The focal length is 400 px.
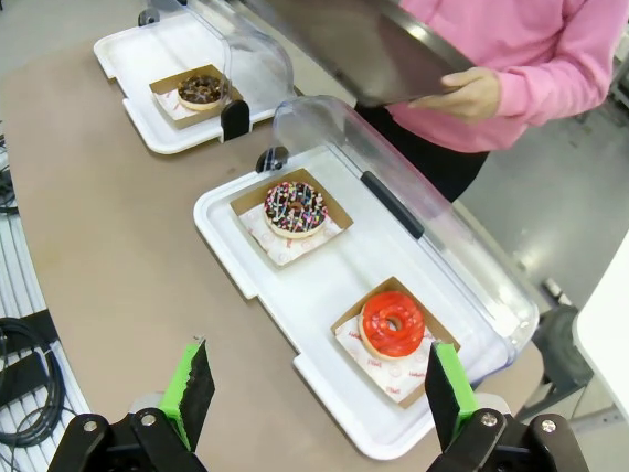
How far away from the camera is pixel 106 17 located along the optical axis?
2.328 meters

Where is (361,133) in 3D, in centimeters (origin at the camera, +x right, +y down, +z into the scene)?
(5.9, -12.9, 49.2)

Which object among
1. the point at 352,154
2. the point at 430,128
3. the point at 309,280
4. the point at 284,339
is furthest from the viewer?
the point at 430,128

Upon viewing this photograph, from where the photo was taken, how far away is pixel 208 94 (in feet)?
2.326

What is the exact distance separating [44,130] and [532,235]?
225.5 cm

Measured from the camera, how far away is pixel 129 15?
7.746ft

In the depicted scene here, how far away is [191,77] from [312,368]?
23.33 inches

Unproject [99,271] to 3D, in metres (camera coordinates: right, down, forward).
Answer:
(-0.308, 0.051, 0.517)

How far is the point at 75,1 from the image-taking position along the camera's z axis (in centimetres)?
244.2

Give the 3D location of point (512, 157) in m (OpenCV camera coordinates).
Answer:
(1.300, -0.521, 2.377)

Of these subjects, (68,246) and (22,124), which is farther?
(22,124)

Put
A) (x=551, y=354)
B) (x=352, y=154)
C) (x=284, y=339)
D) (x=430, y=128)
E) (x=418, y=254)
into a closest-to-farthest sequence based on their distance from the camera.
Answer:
(x=352, y=154) < (x=284, y=339) < (x=418, y=254) < (x=430, y=128) < (x=551, y=354)

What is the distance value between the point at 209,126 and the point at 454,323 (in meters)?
0.528

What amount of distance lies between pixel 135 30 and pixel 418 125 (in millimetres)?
704

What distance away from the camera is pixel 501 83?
470 mm

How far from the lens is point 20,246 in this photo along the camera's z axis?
25.68 inches

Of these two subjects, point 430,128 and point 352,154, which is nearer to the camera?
point 352,154

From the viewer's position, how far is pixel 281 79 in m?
0.764

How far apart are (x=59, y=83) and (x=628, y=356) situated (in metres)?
1.345

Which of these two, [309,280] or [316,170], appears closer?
[309,280]

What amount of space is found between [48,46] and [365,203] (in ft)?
8.732

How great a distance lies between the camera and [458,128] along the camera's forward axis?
74.9 centimetres

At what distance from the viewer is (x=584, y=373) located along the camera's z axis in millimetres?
1118
